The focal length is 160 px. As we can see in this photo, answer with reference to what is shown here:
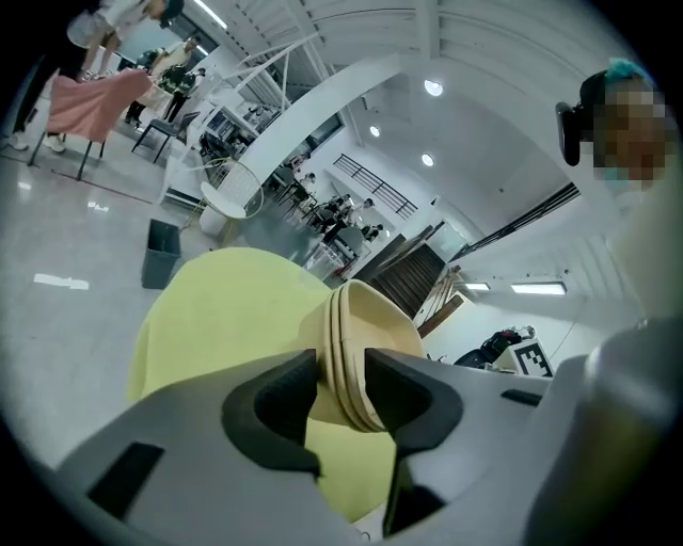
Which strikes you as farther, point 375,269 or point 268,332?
point 375,269

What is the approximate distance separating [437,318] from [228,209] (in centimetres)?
287.4

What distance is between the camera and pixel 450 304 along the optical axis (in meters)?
2.203

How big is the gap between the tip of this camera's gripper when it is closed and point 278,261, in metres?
0.394

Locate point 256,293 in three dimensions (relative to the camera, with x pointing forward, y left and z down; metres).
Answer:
(0.286, 0.161, 0.040)

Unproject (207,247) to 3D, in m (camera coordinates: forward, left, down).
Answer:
(1.197, 1.195, -0.224)

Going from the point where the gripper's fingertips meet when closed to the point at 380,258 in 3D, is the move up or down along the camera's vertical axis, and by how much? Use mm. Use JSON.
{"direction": "up", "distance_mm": 297}

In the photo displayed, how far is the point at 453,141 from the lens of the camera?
12.091 ft

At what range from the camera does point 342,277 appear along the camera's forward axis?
286.5cm

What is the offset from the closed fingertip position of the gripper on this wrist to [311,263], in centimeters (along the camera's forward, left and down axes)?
(33.9, 9.2, -7.9)

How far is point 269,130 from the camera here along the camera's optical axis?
1043mm

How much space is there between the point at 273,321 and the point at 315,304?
175mm

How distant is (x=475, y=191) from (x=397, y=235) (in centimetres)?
487.5

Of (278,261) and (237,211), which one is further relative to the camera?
(237,211)

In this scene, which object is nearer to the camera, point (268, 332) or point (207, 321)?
point (207, 321)

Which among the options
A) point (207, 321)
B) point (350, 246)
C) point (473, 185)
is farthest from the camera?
point (473, 185)

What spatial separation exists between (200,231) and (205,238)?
10.5 centimetres

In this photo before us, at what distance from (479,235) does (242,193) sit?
748.8 cm

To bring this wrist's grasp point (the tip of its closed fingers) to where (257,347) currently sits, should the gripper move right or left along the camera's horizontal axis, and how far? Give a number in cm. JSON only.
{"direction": "left", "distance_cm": 12.7}

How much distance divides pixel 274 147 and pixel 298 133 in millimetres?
246

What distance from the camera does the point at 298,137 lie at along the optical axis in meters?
1.174

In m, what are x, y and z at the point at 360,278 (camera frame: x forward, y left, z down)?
(2.777, -0.333, 0.105)

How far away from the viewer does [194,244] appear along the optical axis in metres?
1.110

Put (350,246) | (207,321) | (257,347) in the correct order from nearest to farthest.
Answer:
(207,321), (257,347), (350,246)

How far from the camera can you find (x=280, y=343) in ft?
0.797

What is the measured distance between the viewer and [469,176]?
4224 mm

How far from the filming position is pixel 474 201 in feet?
15.444
